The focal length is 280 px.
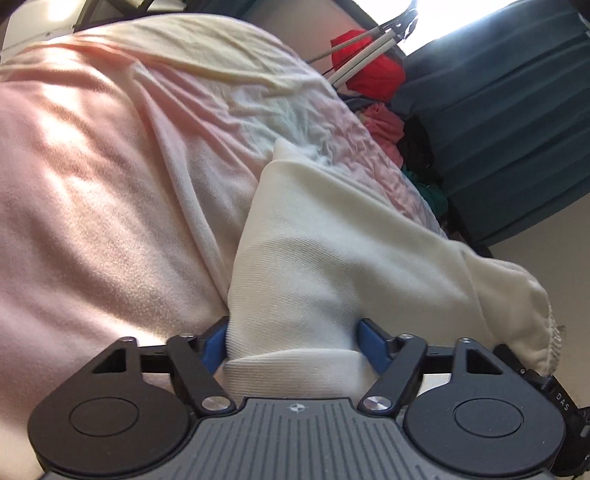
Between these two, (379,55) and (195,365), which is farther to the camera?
(379,55)

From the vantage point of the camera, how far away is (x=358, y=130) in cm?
53.2

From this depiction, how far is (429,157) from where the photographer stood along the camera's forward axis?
4.325 ft

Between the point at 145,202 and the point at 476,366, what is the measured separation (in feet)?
0.622

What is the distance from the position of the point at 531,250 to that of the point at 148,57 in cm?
235.9

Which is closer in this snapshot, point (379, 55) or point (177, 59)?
point (177, 59)

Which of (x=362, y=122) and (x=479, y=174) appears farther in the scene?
(x=479, y=174)

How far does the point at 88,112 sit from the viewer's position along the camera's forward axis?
5.20 inches

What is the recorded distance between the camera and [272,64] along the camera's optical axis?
1.172ft

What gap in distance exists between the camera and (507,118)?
3.900ft

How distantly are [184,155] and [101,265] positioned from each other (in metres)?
0.105

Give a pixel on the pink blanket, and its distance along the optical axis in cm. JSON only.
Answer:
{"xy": [85, 192], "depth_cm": 12.0}

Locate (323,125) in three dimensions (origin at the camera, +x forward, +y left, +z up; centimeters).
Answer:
(42.1, -4.5, 21.9)

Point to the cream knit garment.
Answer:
(325,259)

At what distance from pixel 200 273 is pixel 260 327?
0.211 feet

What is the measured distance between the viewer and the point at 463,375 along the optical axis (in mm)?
65

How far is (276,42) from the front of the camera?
400mm

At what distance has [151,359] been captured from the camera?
0.082 m

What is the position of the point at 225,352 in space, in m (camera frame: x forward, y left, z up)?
(0.119, 0.033, -0.045)
